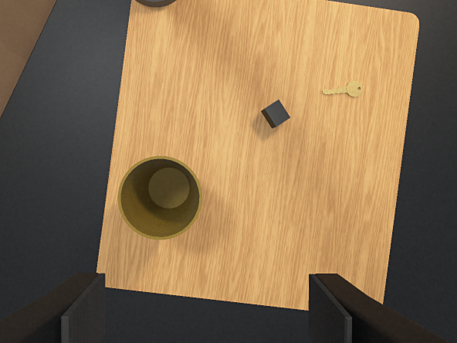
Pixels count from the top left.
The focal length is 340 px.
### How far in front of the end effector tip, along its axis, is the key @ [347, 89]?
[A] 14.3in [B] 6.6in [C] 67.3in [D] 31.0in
A

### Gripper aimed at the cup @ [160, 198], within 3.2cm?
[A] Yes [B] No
B

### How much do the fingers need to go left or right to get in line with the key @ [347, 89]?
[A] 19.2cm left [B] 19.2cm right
B

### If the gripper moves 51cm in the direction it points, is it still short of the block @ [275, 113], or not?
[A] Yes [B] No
B

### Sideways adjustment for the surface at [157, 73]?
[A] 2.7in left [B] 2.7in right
A

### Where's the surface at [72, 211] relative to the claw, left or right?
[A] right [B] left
B

